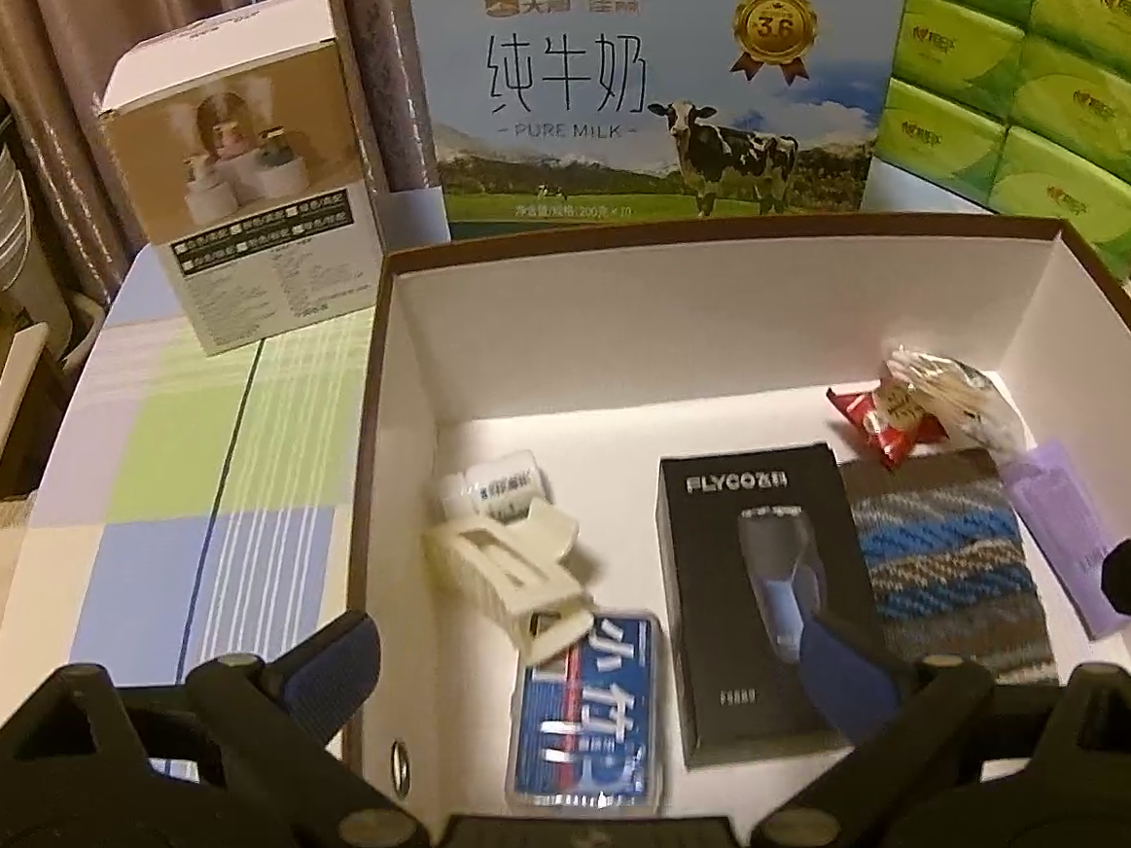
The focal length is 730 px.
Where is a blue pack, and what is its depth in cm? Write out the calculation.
Pixel: (586, 725)
Edge pixels: (517, 711), (656, 711)
Size in the image = 656 − 517 = 139 px
Actual size ≈ 5.2 cm
Depth = focal length × actual size ÷ size in the image = 730 × 5.2 ÷ 139 = 27.3 cm
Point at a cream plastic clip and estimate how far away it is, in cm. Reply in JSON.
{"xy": [512, 565], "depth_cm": 29.1}
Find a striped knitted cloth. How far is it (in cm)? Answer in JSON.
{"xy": [950, 565], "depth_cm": 29.6}
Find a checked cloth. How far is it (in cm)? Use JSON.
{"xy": [192, 489], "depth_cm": 36.0}
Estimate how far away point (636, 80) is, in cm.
37.0
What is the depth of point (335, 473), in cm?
36.5
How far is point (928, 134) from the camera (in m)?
0.494
